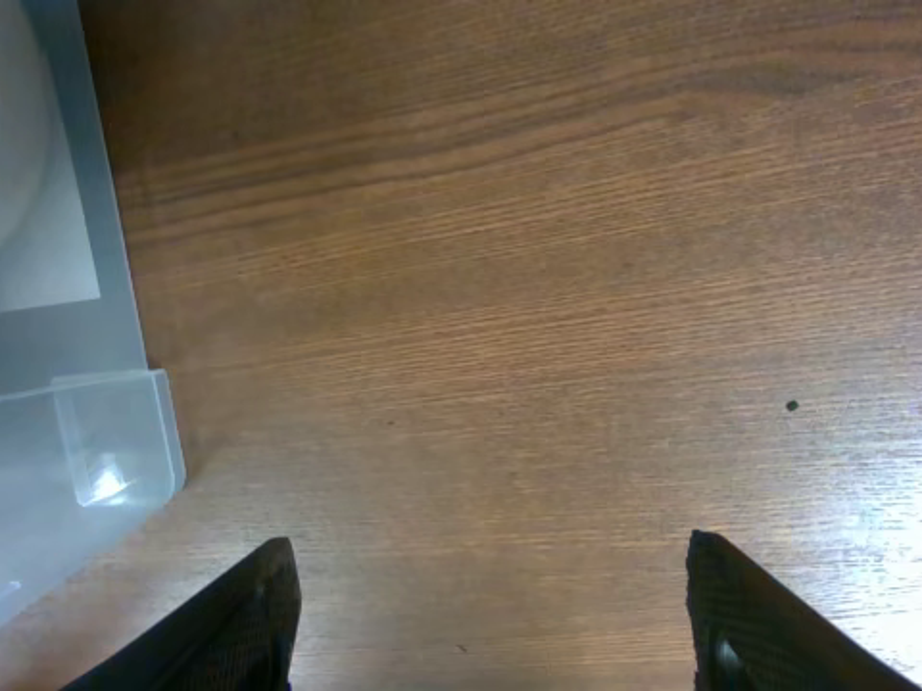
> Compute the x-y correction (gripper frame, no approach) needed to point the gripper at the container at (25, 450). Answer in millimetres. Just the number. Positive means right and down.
[-234, 111]
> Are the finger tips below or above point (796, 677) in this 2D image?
above
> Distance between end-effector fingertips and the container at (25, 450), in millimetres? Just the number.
323
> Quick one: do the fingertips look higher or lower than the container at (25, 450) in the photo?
lower
